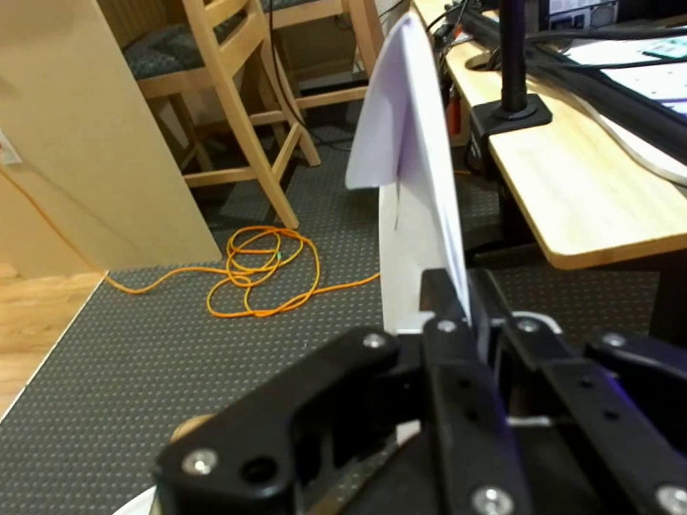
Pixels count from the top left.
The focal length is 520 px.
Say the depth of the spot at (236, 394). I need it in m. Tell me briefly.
The range from the camera to the spot at (236, 394) is 1.324 m.
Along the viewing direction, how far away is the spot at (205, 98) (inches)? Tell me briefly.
In this image, the depth of the spot at (205, 98) is roughly 80.2 in.
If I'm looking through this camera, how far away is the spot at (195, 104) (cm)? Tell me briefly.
The estimated depth of the spot at (195, 104) from the camera is 205.4 cm.
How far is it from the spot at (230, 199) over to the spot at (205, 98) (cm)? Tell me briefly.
The spot at (230, 199) and the spot at (205, 98) are 39.9 cm apart.
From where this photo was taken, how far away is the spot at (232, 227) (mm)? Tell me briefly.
Seen from the camera, the spot at (232, 227) lies at a depth of 1884 mm.
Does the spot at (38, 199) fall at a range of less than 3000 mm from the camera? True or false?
true
